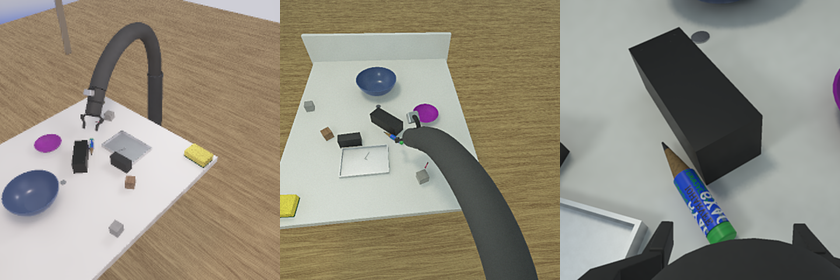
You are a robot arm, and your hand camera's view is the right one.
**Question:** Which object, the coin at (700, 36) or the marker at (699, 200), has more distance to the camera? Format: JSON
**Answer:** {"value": "coin"}

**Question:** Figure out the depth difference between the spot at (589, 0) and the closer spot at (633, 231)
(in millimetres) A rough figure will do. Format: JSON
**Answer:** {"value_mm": 239}

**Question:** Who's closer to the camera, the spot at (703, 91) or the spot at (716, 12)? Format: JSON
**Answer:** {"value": "spot at (703, 91)"}

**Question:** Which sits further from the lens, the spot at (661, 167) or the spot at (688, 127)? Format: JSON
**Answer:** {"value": "spot at (661, 167)"}

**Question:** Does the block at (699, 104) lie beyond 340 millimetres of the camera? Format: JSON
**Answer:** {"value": false}

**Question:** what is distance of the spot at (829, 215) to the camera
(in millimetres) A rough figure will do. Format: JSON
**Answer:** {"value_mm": 187}

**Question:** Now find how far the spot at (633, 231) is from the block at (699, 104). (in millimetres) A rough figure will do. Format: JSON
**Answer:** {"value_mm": 99}

